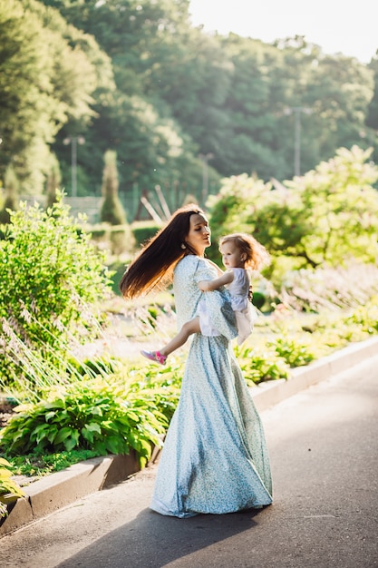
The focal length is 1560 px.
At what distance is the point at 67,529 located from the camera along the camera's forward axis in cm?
874

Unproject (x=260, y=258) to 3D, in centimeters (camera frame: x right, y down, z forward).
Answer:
(43, -15, 936)

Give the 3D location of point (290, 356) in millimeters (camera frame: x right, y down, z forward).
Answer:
(1182, 839, 18173)

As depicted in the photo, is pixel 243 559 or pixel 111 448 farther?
pixel 111 448

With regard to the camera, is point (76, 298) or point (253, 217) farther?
point (253, 217)

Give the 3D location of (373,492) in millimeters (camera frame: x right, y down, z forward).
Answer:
(1167, 1313, 9850)

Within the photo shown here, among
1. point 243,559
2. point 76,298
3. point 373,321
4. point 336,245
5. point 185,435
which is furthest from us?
point 336,245

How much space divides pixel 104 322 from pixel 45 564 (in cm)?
673

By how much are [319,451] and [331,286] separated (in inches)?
545

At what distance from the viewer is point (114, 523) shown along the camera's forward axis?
29.4 ft

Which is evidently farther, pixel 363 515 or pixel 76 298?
pixel 76 298

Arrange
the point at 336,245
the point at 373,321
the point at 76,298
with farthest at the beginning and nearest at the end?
the point at 336,245, the point at 373,321, the point at 76,298

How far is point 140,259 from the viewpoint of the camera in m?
9.68

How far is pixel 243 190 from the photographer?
34.3 m

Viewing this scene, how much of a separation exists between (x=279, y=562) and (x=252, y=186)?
88.0 feet

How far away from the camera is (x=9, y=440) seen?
10913mm

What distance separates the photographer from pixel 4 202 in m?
74.0

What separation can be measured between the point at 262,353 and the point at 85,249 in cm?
341

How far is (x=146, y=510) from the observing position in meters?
9.36

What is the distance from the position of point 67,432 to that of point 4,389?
327cm

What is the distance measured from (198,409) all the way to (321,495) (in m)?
1.15

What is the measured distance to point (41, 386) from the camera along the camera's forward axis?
12761mm

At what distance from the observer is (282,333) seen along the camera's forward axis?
64.9ft
